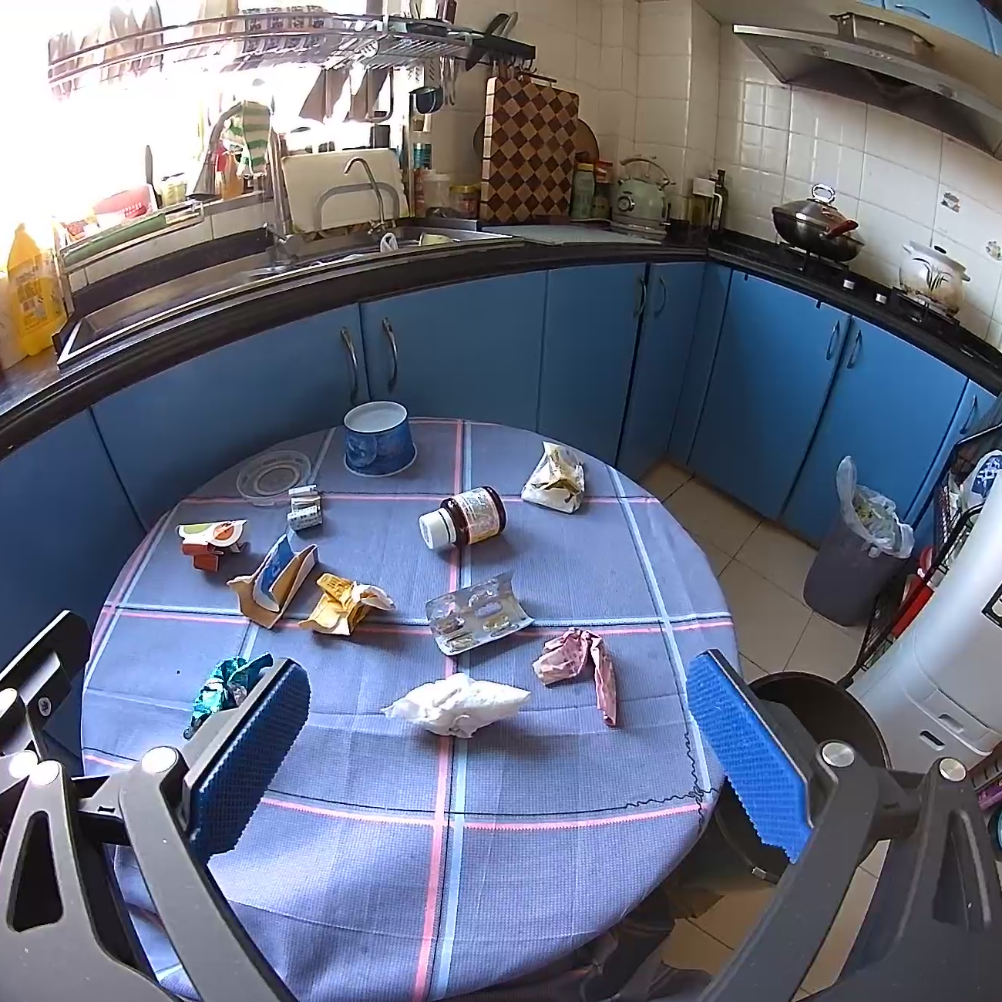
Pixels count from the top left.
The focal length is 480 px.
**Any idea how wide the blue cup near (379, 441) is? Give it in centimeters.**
I'd estimate 7.6 centimeters.

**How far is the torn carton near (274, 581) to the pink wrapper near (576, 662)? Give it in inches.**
Somewhere around 9.8 inches.

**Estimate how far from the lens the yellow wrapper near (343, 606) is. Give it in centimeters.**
Roughly 35.0 centimeters from the viewpoint.

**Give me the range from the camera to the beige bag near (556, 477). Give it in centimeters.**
That's 45.9 centimeters.

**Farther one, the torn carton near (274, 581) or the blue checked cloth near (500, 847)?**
the torn carton

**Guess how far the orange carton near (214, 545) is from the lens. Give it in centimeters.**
36.8 centimeters.

